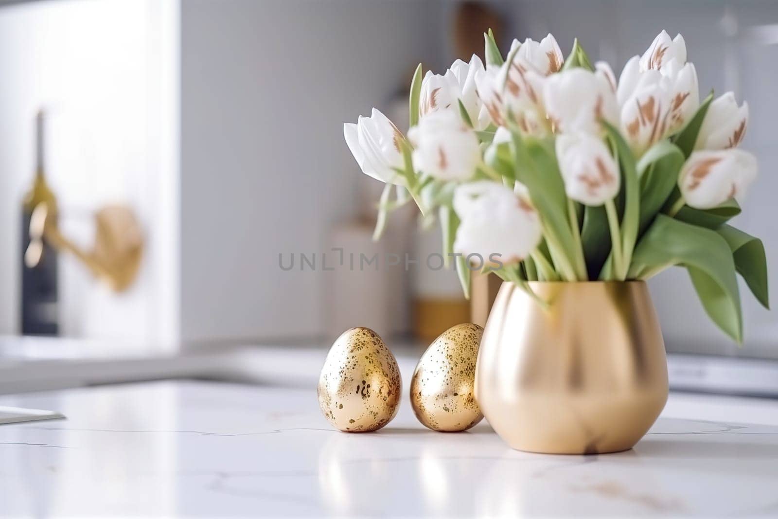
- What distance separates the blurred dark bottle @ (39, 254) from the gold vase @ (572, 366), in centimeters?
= 126.9
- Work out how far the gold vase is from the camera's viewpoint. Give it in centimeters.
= 84.3
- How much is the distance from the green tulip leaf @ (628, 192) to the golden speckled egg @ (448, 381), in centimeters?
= 19.5
